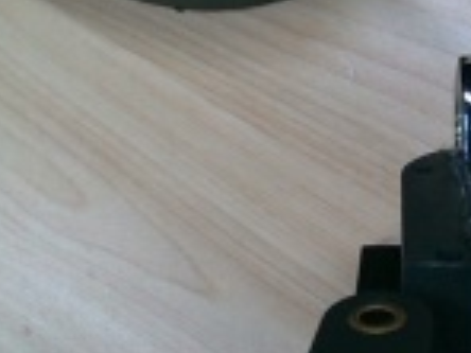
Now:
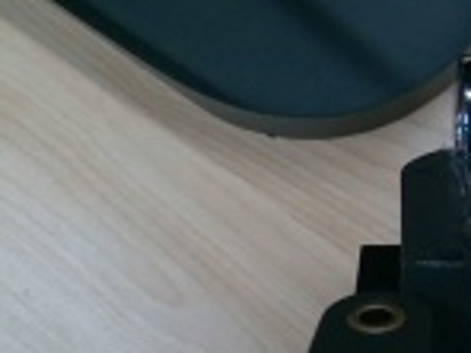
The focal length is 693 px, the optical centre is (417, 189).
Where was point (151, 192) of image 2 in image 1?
[43, 81]
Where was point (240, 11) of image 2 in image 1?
out of view
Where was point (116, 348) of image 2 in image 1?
[11, 259]
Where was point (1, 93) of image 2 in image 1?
out of view
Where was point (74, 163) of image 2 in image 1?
out of view
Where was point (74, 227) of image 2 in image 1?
out of view
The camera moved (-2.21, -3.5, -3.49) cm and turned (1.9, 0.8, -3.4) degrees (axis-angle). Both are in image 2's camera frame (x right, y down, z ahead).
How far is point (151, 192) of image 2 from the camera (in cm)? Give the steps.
Same point in image 1: (43, 81)
Lens distortion: small
Without the rotation = (43, 81) rotated by (-1.9, -0.8, 3.4) degrees = (39, 81)
Disparity in x = 39 - 151 = -112 px
Pixels from centre = 39 - 417 = -378 px
Depth = (focal length * move right - pixels from centre * move ahead) / disparity = (693 * (-2.21) - (-378) * (-3.49)) / (-112) = (-1531.53 - 1319.22) / (-112) = -2850.75 / (-112) = 25.5 cm
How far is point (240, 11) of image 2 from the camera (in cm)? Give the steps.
Same point in image 1: out of view, so can't triangulate
Depth ≈ 26.3 cm
